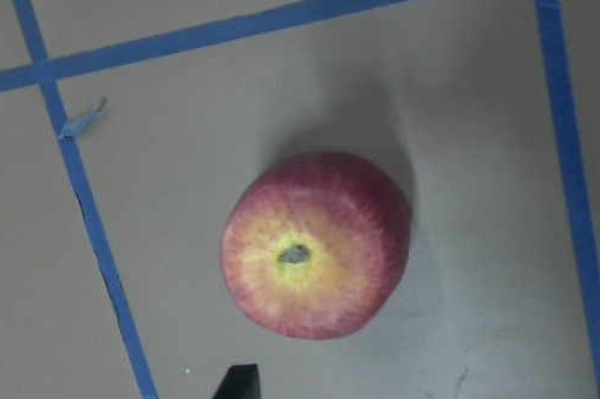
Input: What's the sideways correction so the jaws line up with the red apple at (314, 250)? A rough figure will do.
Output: Close to 0.04 m to the left.
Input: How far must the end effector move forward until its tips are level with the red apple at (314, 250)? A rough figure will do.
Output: About 0.05 m, forward only.
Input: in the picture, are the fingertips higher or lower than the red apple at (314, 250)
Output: In the picture, the fingertips appear lower than the red apple at (314, 250).
